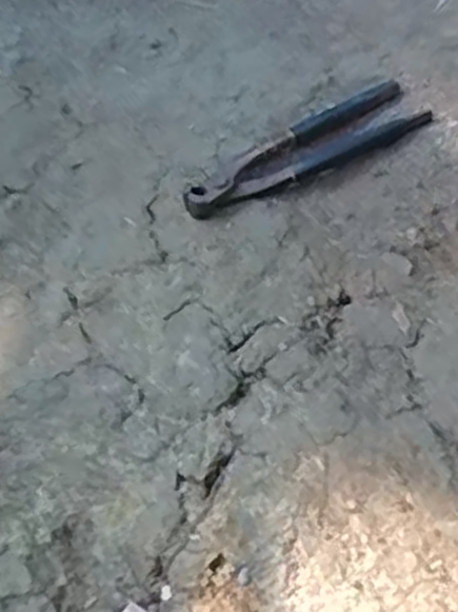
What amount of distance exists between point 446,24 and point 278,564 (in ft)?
1.66

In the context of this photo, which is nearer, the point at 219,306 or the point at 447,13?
the point at 219,306

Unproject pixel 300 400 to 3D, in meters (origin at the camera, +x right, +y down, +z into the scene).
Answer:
(0.045, 0.058, 0.512)

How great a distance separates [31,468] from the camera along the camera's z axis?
0.51 m

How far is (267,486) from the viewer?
0.49 metres

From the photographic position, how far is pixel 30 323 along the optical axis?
1.820ft

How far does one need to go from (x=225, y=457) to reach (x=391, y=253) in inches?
7.62

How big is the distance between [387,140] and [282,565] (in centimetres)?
33.9

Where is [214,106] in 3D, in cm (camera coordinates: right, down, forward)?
(-1.2, -16.7, 65.7)

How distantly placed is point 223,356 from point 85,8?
1.313 feet

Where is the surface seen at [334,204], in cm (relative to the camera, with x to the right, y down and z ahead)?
(8.2, -7.9, 61.5)

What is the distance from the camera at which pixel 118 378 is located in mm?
528

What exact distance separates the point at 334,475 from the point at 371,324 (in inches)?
4.28

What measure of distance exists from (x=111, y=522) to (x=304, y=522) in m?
0.11

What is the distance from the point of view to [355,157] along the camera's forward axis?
2.056ft

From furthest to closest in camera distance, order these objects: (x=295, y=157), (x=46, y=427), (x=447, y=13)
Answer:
1. (x=447, y=13)
2. (x=295, y=157)
3. (x=46, y=427)

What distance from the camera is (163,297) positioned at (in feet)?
1.85

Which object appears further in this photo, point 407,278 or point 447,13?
point 447,13

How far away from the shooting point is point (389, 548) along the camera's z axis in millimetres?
465

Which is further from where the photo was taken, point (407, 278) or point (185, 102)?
point (185, 102)

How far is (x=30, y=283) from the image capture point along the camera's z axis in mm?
577

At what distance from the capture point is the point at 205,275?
1.876ft

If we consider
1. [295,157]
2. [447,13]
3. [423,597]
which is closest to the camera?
[423,597]
